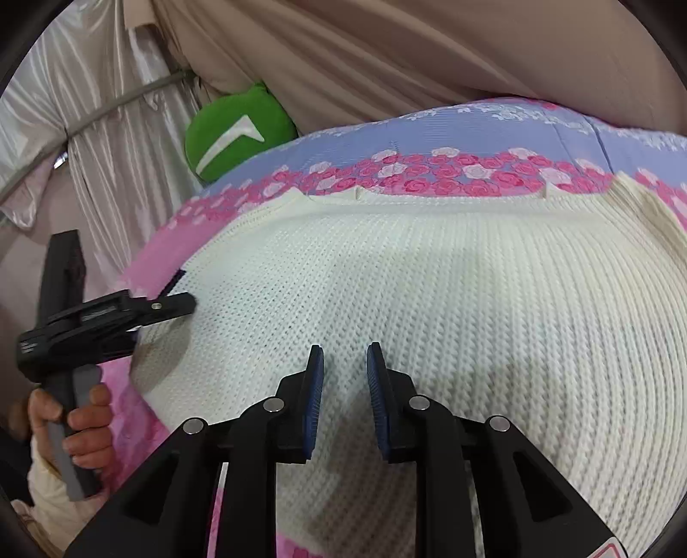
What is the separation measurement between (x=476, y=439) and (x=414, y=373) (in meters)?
0.047

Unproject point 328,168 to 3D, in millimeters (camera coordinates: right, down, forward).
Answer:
(-23, -173, 359)

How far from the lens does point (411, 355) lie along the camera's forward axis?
0.379ft

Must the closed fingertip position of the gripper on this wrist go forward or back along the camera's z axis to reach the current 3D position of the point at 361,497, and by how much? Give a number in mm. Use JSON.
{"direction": "back", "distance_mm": 46}

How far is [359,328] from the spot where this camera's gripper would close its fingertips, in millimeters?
18

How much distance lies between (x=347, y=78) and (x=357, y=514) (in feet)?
2.230

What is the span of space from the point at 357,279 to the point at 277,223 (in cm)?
12.0

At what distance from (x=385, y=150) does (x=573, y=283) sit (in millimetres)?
297

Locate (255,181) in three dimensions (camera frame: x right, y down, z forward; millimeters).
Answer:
(-164, -196, 448)

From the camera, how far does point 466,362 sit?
10.4 centimetres

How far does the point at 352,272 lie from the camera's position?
0.159 meters

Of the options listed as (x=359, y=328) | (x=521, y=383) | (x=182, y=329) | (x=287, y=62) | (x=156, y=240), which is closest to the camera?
(x=521, y=383)

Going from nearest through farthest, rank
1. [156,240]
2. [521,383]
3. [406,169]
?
[521,383] < [406,169] < [156,240]

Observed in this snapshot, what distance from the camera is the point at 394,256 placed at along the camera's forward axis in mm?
157

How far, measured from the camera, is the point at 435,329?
0.391ft

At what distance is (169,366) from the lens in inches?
6.56

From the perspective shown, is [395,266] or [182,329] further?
[182,329]

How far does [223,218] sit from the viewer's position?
0.401 meters

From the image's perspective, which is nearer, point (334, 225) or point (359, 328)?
point (359, 328)

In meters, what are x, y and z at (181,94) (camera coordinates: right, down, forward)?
(-0.529, -0.628, 0.573)

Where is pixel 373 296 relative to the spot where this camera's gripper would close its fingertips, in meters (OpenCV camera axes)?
(0.015, -0.032, 0.014)

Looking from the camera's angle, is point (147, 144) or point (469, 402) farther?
point (147, 144)

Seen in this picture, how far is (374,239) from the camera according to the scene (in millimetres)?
172

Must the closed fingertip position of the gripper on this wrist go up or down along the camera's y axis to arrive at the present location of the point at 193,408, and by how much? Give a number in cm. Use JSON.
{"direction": "down", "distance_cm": 4.0}

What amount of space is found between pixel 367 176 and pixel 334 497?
1.003ft

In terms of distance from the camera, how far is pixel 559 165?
0.203 m

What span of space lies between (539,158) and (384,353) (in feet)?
0.944
